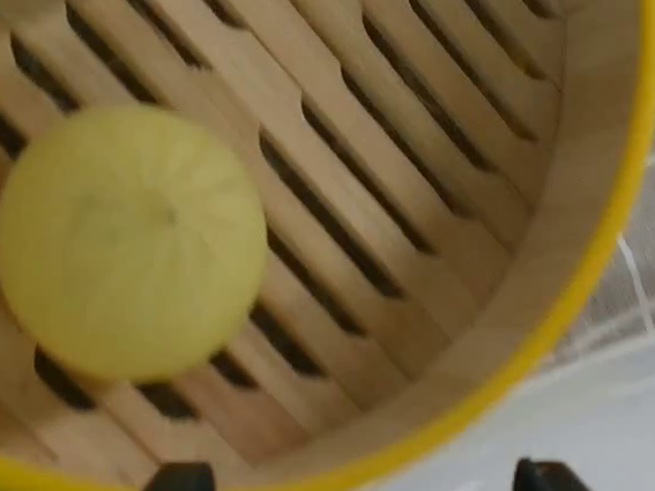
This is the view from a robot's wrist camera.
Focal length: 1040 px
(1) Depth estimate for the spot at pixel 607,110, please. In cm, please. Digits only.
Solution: 25.7
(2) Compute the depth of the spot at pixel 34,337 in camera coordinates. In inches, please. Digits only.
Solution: 8.5
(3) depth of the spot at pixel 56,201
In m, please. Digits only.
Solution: 0.208
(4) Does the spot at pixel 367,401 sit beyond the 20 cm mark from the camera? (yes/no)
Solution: Yes.
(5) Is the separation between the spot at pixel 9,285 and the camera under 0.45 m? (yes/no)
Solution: Yes.
